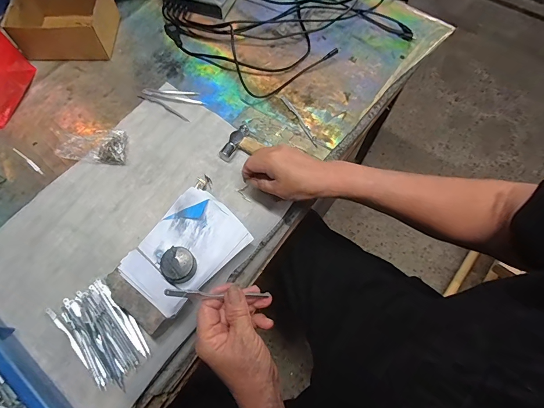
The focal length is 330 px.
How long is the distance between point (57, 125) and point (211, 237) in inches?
12.83

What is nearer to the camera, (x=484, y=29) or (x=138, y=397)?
(x=138, y=397)

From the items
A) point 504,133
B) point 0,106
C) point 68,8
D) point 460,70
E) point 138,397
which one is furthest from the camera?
point 460,70

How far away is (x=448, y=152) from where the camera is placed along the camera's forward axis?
109.6 centimetres

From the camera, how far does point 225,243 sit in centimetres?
40.3

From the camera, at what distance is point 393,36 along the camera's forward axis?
1.926 ft

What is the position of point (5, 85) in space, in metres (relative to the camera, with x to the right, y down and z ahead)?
(-0.409, -0.182, 0.483)

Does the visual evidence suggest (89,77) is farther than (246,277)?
Yes

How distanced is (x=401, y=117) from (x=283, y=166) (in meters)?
0.91

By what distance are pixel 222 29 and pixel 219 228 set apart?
354mm

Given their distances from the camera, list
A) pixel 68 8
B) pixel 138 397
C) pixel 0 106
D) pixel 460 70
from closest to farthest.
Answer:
1. pixel 138 397
2. pixel 0 106
3. pixel 68 8
4. pixel 460 70

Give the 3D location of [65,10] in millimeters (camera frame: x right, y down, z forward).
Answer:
(-379, -355, 586)

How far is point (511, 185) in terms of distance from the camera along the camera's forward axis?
0.35 meters

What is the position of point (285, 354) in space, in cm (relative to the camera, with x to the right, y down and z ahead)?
(3.1, 39.2, 87.1)

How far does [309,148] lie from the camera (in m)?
0.50

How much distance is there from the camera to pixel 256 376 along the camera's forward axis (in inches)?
11.38

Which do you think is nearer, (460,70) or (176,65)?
(176,65)

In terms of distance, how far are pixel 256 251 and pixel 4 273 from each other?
32.8cm

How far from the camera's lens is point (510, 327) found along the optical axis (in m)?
0.23

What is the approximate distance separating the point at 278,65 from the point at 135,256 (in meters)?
0.39

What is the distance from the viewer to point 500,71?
3.933 feet

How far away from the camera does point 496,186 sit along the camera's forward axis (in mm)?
351

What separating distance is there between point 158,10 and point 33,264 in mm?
485
